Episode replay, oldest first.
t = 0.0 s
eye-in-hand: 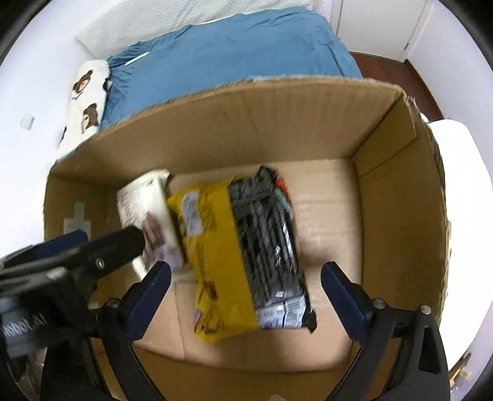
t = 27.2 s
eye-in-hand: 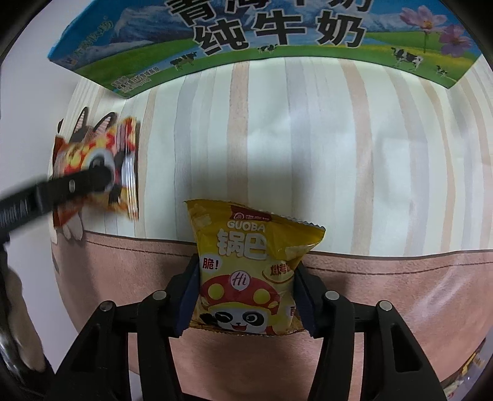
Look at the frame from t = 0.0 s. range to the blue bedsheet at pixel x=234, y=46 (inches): 23.7
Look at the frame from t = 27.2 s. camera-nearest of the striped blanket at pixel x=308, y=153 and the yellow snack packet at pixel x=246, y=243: yellow snack packet
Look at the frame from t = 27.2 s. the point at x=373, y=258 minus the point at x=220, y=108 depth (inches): -0.9
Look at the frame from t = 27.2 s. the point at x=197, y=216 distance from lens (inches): 4.1
